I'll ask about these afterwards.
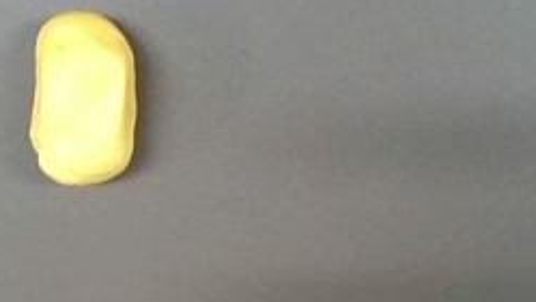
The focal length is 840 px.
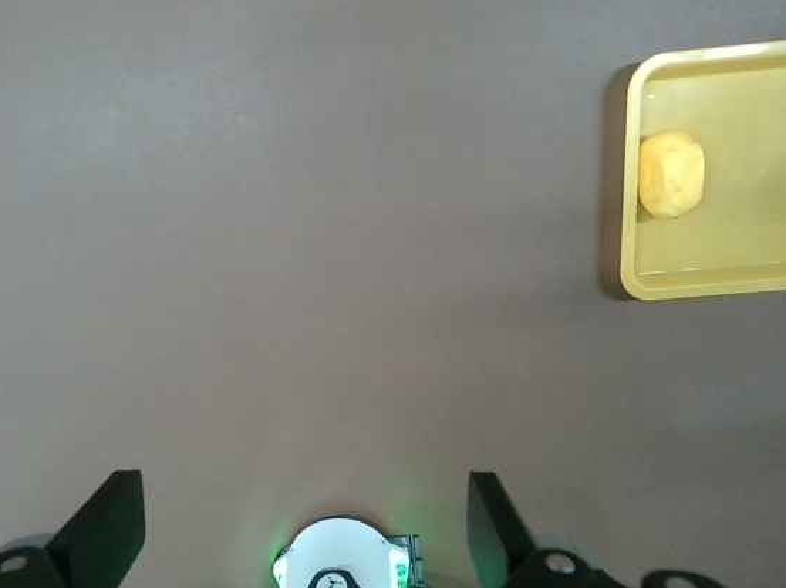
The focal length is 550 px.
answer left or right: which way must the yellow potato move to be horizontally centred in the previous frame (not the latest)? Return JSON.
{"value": "right"}
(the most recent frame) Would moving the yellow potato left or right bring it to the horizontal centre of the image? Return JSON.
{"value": "left"}
